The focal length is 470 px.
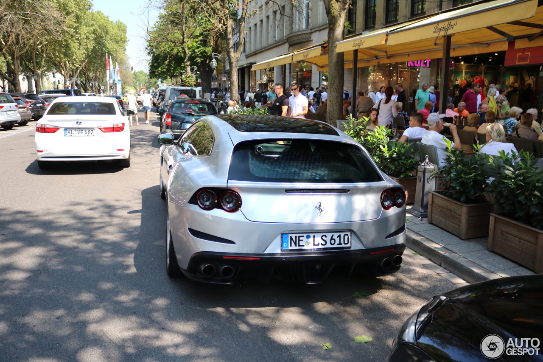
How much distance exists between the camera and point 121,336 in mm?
3404

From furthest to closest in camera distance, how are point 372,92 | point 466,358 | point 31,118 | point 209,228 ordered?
point 31,118
point 372,92
point 209,228
point 466,358

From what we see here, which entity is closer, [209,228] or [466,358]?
[466,358]

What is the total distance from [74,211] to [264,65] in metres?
12.4

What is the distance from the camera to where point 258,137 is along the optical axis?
13.1ft

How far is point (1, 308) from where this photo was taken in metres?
3.79

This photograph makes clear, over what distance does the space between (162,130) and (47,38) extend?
81.2ft

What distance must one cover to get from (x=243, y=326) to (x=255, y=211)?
2.89 ft

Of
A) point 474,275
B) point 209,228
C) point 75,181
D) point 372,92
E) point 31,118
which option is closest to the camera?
point 209,228

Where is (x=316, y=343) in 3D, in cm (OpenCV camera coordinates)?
(32, 116, 338)

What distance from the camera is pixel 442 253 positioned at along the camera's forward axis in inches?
198

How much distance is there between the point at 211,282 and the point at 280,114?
913cm

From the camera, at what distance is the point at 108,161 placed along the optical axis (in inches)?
471

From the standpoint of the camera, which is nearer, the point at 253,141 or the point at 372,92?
the point at 253,141

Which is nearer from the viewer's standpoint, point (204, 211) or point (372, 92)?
point (204, 211)

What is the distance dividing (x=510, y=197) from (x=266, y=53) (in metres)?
40.7

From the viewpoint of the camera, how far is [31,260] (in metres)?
4.86

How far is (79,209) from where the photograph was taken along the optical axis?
698cm

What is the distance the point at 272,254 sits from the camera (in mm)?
3574

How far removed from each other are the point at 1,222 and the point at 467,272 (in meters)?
5.67

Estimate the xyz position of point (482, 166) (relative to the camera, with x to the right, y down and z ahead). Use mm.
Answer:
(2501, -166, 5629)

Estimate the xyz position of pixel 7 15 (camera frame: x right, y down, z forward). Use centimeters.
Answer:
(-1644, -1030, 2952)

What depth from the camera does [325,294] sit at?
425cm
